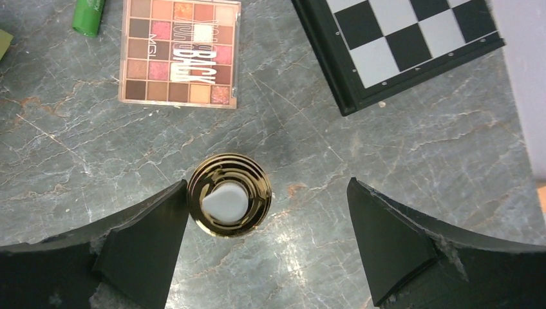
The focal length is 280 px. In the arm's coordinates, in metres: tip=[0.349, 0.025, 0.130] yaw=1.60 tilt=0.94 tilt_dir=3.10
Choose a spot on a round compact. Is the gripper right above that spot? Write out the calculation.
Round compact: pixel (230, 185)
Where the gripper would land: (268, 186)
Offset right in the picture ≈ -0.019 m
Offset up in the picture ≈ 0.002 m
Picture right, in the arm's axes = (cos(yaw), sin(yaw)) = (cos(1.60), sin(1.60)) = (-0.029, 1.000)
Picture up, in the arm's axes = (-sin(yaw), cos(yaw)) = (-1.000, -0.029)
Move = offset right · picture right + offset up · picture up = -0.019 · (-0.029, 1.000) + 0.002 · (-1.000, -0.029) = (-0.001, -0.019) m
Target = tip + move = (0.349, 0.025) + (-0.001, -0.019) = (0.348, 0.006) m
Length of the move = √((-0.001)² + (-0.019)²) = 0.019 m
Lined up (within 0.02 m)? 0.019 < 0.02, so yes
